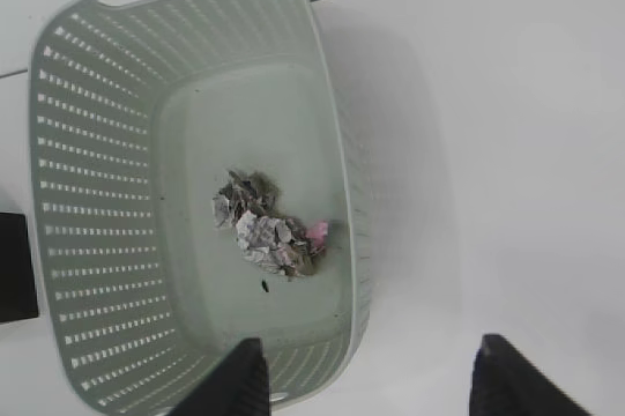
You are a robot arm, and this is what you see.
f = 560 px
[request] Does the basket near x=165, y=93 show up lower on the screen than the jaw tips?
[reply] no
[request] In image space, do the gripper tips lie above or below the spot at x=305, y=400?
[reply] above
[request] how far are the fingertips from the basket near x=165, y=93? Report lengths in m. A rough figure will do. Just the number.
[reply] 0.30
